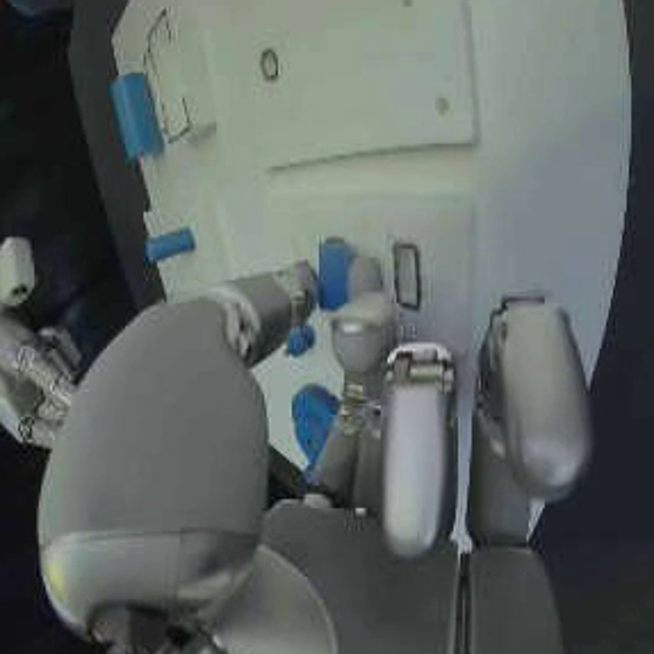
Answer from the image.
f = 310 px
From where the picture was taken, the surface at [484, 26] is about 7.4 centimetres away.
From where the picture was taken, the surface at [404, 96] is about 9.6 centimetres away.
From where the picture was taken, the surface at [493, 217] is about 9.9 centimetres away.
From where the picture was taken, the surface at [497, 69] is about 7.8 centimetres away.
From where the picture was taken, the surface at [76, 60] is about 31.2 centimetres away.
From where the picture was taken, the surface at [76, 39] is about 28.9 centimetres away.
